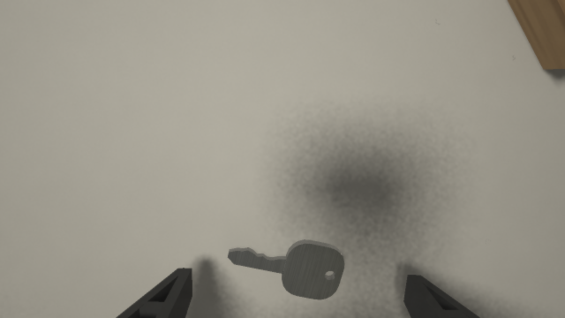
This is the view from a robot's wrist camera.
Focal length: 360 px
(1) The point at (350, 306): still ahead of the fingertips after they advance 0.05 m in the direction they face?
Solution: nope
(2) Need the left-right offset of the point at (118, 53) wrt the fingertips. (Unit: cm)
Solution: 6.1 cm to the left
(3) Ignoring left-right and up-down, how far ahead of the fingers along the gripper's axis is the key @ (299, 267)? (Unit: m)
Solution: about 0.017 m
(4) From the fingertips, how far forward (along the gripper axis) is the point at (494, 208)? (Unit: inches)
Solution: about 0.9 in
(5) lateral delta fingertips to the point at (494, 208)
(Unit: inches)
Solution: 3.0 in to the right
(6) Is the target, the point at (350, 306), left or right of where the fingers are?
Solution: right
